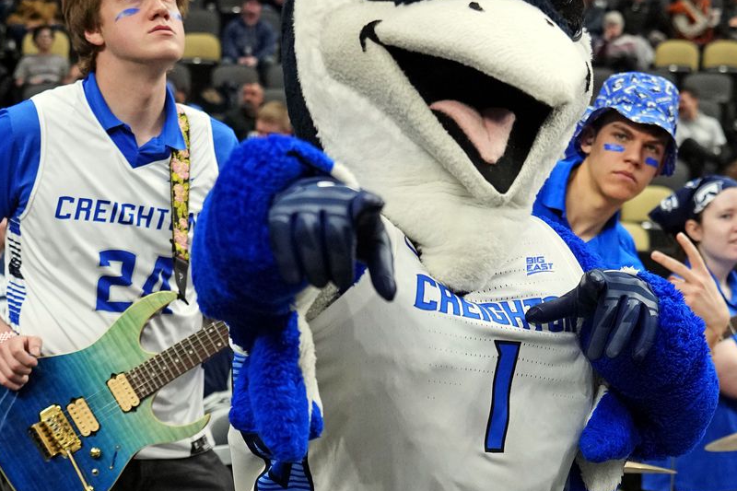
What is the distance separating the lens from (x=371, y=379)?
1.75 meters

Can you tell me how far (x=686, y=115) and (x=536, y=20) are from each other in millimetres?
8513

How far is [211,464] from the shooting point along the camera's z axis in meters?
2.90

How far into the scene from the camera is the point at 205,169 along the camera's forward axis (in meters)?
2.92

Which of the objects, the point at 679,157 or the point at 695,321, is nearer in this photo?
the point at 695,321

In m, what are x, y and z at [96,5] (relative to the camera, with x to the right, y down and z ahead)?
(-0.54, -0.48, 2.82)

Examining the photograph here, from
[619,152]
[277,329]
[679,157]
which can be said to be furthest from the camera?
[679,157]

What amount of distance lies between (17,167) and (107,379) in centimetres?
45

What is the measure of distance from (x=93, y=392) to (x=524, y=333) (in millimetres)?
1275

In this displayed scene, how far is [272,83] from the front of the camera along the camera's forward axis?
10.9 metres

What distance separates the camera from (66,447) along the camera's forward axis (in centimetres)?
279

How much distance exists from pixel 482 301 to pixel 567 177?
1762 millimetres

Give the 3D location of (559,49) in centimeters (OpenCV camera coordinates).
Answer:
(24, -24, 177)

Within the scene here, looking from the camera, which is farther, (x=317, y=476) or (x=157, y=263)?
(x=157, y=263)

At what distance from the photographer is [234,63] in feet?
38.1

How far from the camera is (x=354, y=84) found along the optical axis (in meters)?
1.79

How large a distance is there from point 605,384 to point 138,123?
1311mm

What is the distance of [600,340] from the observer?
65.7 inches

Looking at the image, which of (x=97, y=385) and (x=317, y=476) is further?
(x=97, y=385)

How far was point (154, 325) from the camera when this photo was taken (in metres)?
2.83

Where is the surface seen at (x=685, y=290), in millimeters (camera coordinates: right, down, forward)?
(853, 121, 3817)

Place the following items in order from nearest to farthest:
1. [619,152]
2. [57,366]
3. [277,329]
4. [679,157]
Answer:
[277,329]
[57,366]
[619,152]
[679,157]

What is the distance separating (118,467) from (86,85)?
76cm
